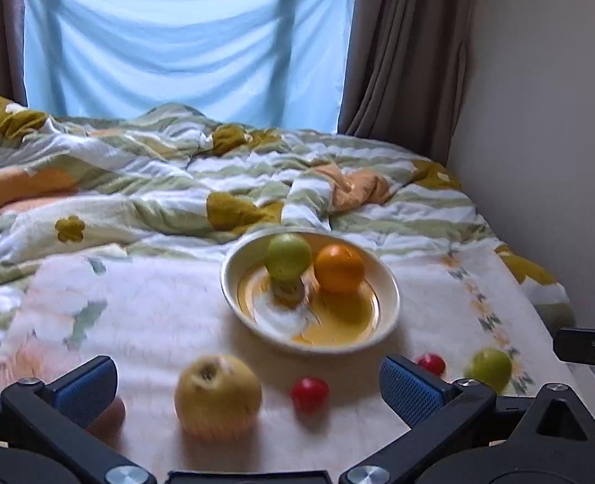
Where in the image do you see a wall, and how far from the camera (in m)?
(577, 102), 0.832 m

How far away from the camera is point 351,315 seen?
434 millimetres

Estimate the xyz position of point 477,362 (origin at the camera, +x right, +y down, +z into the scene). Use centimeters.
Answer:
(18.0, 11.4, 36.3)

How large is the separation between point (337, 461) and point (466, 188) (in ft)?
4.20

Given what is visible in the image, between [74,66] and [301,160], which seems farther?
[74,66]

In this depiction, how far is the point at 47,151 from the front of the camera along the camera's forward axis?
0.84 m

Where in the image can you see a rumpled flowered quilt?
(138, 190)

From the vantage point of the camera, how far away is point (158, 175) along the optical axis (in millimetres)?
937

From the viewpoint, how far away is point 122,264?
454mm

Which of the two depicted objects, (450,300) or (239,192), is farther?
(239,192)

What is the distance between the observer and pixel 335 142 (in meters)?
1.35

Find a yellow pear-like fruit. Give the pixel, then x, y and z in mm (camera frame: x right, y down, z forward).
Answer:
(219, 396), at (-55, 110, 274)

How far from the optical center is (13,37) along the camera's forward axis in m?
1.04

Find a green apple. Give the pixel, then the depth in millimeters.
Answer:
(289, 256), 440 millimeters

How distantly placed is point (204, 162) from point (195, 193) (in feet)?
0.97

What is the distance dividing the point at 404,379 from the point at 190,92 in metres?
1.56

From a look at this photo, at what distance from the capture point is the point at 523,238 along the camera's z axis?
3.543 feet

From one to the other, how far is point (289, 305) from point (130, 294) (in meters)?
0.17

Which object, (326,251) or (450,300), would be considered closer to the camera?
(326,251)

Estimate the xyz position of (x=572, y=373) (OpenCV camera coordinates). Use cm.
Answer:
(34.6, 15.2, 40.2)

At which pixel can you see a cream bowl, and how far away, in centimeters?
(387, 316), 41.5 centimeters

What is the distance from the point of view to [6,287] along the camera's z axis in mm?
616

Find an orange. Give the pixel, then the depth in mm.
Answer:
[339, 267], 435 mm
